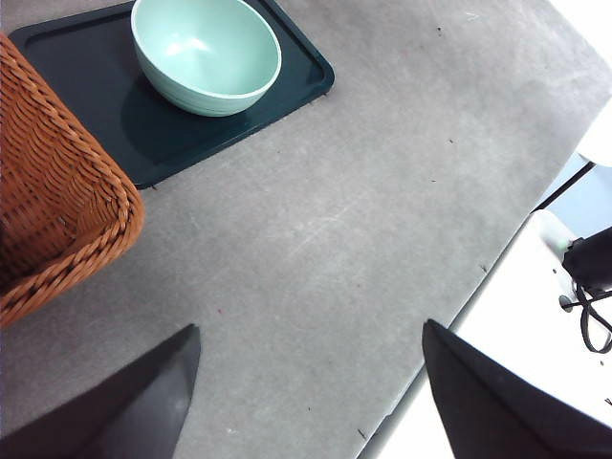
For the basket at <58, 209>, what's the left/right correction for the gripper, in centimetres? Left: 17.3 cm.
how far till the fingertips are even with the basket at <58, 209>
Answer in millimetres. 176 mm.
